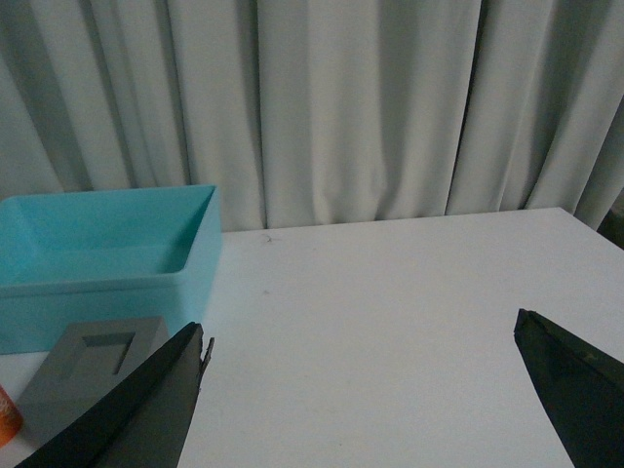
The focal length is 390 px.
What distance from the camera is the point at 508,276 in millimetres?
562

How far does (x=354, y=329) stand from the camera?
47.8 cm

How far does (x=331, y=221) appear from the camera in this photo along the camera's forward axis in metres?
0.71

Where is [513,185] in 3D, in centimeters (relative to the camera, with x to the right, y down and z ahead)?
(36.9, -9.7, 71.0)

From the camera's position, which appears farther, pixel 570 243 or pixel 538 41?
pixel 570 243

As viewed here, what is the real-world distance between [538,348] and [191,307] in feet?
1.32

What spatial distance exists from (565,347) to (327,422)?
32.9 centimetres

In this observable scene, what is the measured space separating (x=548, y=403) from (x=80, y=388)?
1.145 feet

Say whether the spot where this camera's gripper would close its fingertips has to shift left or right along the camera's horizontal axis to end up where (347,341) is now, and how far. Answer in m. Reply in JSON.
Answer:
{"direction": "right", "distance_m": 0.034}

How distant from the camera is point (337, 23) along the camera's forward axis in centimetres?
52.1

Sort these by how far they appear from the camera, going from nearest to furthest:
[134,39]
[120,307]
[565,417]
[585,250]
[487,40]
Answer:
[565,417]
[120,307]
[134,39]
[487,40]
[585,250]

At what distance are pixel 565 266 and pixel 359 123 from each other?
0.38 meters

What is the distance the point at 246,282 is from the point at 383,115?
33.3cm

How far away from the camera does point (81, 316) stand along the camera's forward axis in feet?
1.40

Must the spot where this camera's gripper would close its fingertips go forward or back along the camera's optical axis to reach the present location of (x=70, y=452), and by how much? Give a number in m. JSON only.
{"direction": "back", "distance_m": 0.040}

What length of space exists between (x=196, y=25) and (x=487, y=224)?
0.56 m

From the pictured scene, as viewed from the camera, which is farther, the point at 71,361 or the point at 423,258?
the point at 423,258

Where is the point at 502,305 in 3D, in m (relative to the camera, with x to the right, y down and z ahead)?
(0.251, 0.088, 0.509)

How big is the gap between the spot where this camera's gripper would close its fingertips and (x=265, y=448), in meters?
0.30

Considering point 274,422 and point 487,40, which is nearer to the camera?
point 274,422

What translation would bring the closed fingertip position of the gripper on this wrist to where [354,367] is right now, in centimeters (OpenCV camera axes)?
(3.8, 11.9, 32.7)

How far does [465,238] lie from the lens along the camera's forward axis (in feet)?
2.15

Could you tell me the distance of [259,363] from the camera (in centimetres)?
43.6

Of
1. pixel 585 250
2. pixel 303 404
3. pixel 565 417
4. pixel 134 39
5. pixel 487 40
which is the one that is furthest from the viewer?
pixel 585 250

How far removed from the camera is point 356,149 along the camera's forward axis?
0.62m

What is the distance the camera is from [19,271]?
1.920ft

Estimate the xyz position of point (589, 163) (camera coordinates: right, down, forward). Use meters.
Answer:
(0.483, -0.132, 0.671)
